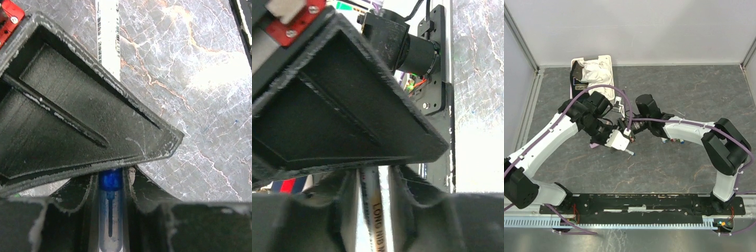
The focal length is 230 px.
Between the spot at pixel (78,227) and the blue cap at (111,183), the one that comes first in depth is the spot at pixel (78,227).
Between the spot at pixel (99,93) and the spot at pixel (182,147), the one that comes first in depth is the spot at pixel (99,93).
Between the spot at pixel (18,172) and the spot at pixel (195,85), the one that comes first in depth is the spot at pixel (18,172).
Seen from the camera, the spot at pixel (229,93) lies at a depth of 283 mm.
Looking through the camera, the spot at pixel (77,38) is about 278 mm away.
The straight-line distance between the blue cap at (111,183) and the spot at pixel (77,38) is 225 mm.
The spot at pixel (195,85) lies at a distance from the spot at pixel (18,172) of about 244 mm.
